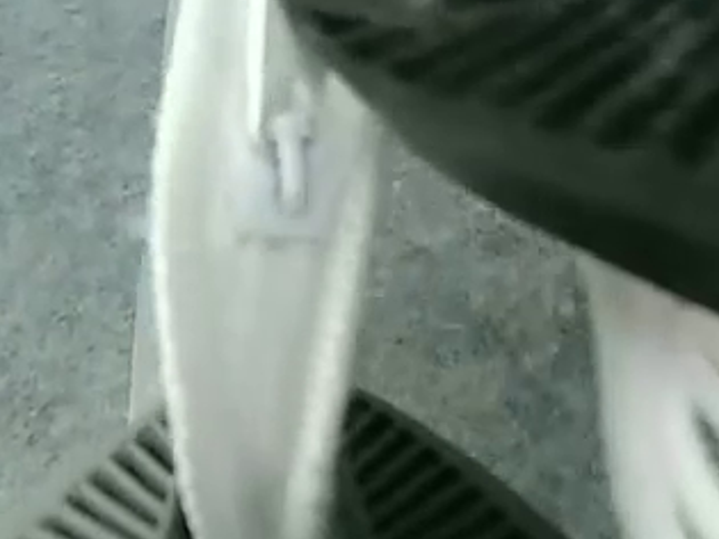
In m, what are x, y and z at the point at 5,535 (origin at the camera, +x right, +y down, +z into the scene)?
(-0.031, 0.024, 0.093)

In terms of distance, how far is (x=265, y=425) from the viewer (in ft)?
0.36

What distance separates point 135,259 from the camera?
0.33m

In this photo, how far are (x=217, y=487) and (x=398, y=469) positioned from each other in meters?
0.02

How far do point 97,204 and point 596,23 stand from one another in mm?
302

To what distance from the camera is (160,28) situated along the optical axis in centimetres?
39.4

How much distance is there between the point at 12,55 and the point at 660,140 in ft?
1.27

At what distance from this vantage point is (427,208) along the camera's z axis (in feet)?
1.04

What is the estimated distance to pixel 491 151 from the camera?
69mm

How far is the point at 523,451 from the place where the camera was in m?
0.27

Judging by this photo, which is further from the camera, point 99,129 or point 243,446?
point 99,129

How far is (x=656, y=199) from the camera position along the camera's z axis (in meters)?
0.06

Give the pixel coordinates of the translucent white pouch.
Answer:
[247, 197]

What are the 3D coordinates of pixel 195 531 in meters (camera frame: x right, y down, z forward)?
(-0.016, 0.026, 0.103)

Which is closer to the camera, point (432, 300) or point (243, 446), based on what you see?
point (243, 446)

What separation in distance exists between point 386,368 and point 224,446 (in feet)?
0.61

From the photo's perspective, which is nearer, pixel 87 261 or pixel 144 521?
pixel 144 521

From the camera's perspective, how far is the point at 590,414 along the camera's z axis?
0.27 metres

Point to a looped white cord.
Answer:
(649,403)
